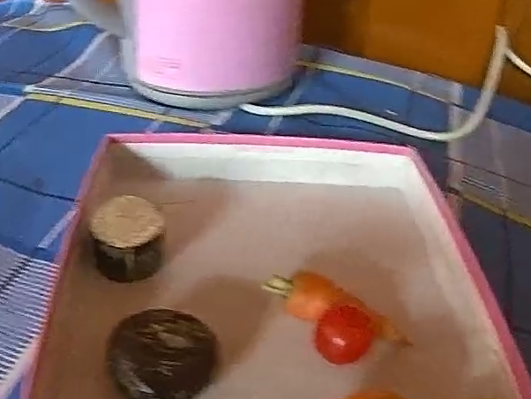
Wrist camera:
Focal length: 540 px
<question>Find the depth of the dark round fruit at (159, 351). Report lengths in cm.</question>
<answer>About 19.9 cm from the camera.</answer>
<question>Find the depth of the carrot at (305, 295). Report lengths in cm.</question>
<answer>About 23.7 cm from the camera.</answer>
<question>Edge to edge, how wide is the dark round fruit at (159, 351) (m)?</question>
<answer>0.042 m</answer>
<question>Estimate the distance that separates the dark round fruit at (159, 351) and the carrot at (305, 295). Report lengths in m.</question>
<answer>I'd say 0.071 m.</answer>
